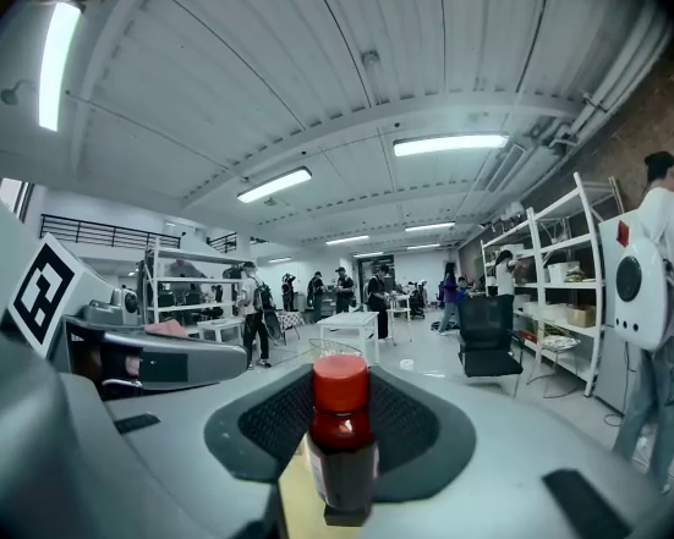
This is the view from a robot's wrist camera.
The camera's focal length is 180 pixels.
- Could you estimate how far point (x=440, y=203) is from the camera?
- 12.0 feet
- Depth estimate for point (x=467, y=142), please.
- 4.6 feet
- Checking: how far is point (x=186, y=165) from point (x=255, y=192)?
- 3.6 feet
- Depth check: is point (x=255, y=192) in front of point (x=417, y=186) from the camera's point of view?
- yes
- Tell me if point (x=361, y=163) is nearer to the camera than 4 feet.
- no
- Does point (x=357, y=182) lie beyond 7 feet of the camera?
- yes
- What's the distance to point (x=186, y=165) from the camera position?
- 6.5 feet
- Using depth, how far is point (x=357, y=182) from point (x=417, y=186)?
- 3.7 feet
